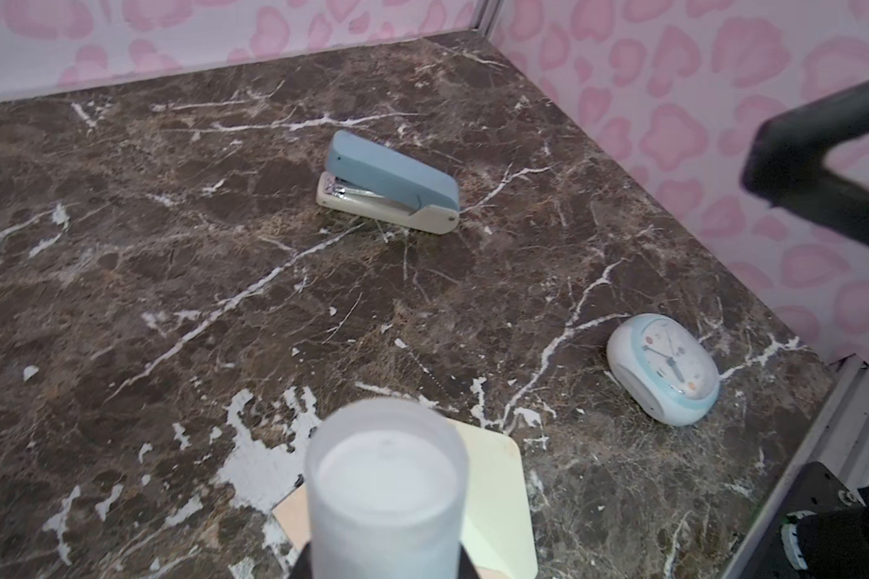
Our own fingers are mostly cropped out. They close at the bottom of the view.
offset to the blue stapler, gripper frame (millimetres) = 16 right, 15 up, 371 forward
the white clock lateral offset from the gripper axis (millimetres) = 272 right
depth reading for the white clock (millimetres) = 395
